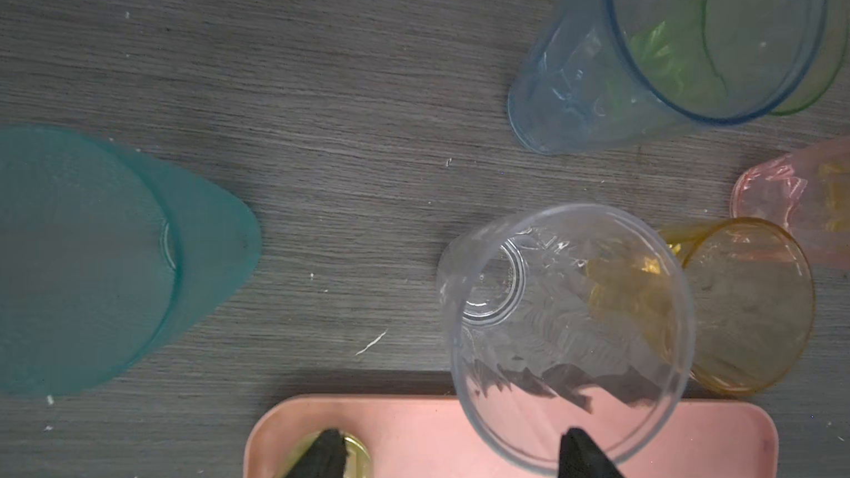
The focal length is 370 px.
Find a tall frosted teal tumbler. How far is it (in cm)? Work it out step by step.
Pixel: (70, 248)
Edge pixels: (28, 393), (106, 141)
Size in pixels = sqrt((106 - 28)^2 + (393 - 141)^2) = 264 px
Real size: about 7.9 cm
Depth = focal length * real size / size in pixels = 370 * 7.9 / 264 = 11.1 cm
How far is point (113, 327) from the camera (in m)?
0.12
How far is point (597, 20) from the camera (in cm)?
12.2
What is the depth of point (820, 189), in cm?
21.8
